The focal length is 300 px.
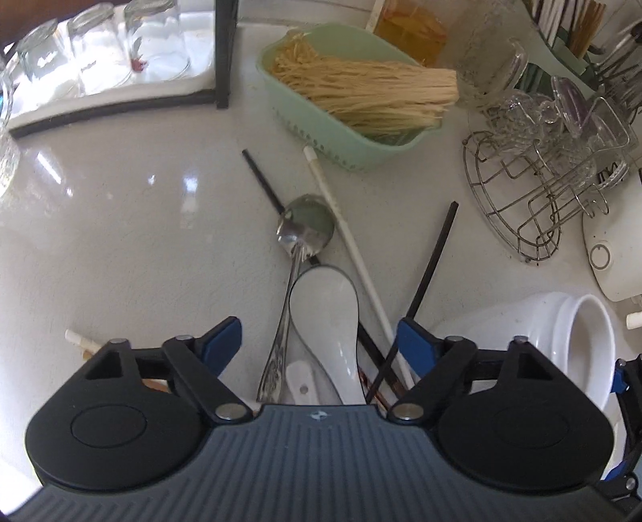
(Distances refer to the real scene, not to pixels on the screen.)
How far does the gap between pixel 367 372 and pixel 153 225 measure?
17.9cm

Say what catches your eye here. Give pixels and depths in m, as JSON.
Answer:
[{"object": "white ceramic spoon", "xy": [325, 313], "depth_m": 0.180}, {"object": "white chopstick", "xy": [353, 249], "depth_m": 0.213}, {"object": "metal spoon", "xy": [307, 231], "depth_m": 0.208}]

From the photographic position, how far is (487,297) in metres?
0.23

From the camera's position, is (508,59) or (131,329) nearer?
(131,329)

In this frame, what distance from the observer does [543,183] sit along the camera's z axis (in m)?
0.31

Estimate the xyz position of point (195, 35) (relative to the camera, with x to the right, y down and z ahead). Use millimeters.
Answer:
(-140, -245, 253)

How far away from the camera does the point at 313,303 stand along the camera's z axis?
0.592 ft

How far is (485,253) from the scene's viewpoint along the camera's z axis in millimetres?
249

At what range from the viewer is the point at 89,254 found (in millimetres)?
171

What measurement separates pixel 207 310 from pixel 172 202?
82 millimetres

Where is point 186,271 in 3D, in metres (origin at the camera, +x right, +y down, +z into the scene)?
(-0.088, 0.012, 0.186)

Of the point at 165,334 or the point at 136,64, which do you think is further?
the point at 136,64

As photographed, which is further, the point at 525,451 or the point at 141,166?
the point at 141,166

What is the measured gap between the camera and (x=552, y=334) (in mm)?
99

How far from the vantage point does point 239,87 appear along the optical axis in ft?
0.81

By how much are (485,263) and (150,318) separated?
0.27 metres

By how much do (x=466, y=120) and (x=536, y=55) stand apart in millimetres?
132

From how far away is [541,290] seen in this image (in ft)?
0.84
